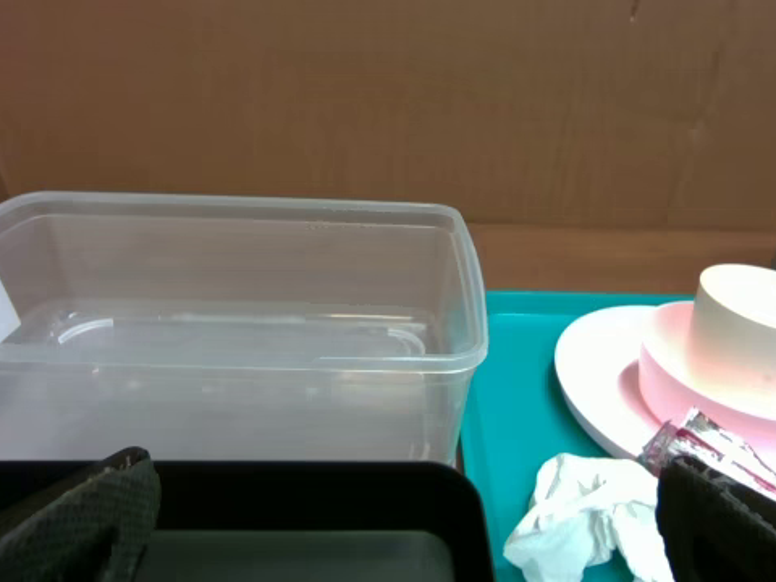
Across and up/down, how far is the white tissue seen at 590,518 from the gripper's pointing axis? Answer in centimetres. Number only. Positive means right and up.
7.8, -11.4
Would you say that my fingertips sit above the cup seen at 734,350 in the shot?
no
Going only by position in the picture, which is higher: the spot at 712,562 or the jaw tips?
the jaw tips
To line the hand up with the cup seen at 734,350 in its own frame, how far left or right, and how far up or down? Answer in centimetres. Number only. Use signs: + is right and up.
18.0, -8.4
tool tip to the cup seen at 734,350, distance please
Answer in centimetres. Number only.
26.5
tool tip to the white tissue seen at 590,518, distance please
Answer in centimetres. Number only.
16.5
